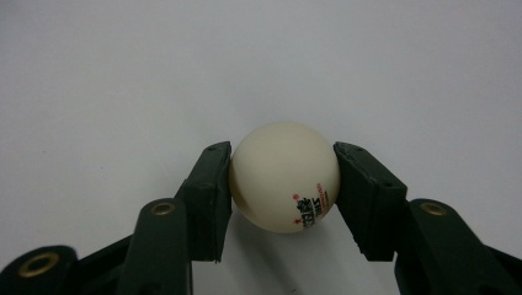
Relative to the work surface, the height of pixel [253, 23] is 0.0 inches.
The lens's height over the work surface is 4.7 inches.
